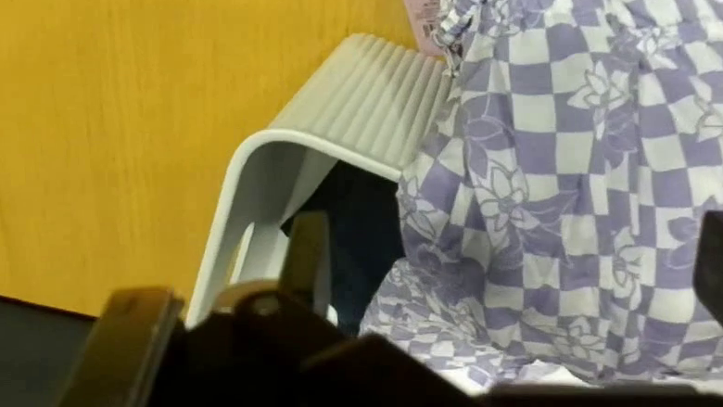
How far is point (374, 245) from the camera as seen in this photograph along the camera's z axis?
0.433 meters

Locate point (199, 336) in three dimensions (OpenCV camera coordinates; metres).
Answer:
(-0.027, 0.022, 0.116)

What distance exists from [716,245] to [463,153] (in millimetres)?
120

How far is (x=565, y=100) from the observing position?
24.6cm

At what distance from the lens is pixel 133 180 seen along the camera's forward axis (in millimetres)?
514

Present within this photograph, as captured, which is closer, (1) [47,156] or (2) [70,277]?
(1) [47,156]

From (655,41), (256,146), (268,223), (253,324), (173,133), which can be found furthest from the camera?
(173,133)

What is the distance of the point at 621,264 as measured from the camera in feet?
0.811

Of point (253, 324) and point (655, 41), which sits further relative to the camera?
point (655, 41)

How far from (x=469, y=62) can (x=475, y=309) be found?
0.100m

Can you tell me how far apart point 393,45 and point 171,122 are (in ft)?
0.570

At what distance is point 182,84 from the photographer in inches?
18.13

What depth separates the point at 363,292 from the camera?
0.441 m

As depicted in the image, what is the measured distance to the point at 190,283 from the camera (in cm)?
55.6

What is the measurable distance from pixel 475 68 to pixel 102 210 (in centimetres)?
37.3

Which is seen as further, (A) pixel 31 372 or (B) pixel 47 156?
(A) pixel 31 372

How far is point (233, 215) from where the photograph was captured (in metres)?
0.317

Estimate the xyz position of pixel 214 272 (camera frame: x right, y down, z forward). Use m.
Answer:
(-0.070, 0.032, 0.331)

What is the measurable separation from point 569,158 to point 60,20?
14.24 inches

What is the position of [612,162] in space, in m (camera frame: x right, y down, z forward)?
(0.092, -0.015, 0.244)

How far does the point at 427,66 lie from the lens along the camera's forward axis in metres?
0.383

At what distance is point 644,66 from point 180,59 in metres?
0.308

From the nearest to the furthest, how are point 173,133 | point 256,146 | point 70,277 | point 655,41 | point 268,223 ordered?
1. point 655,41
2. point 256,146
3. point 268,223
4. point 173,133
5. point 70,277
